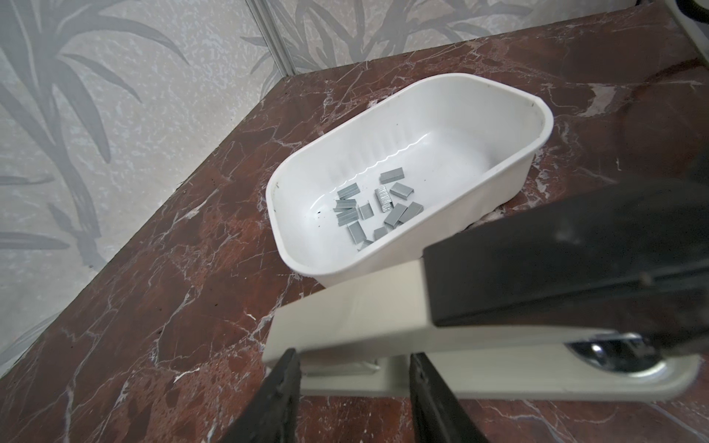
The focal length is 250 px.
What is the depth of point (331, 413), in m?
0.177
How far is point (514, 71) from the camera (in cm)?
35.5
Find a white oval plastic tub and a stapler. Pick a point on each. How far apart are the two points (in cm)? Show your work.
White oval plastic tub: at (459, 128), depth ≈ 29.3 cm
Stapler: at (567, 291), depth ≈ 5.3 cm
Offset in the image plane ≈ 14.0 cm
Depth offset = 29.3 - 5.3 = 24.0 cm
Total distance = √(offset in the image plane² + depth offset²) = √(14.0² + 24.0²) = 27.8 cm
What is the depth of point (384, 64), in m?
0.512
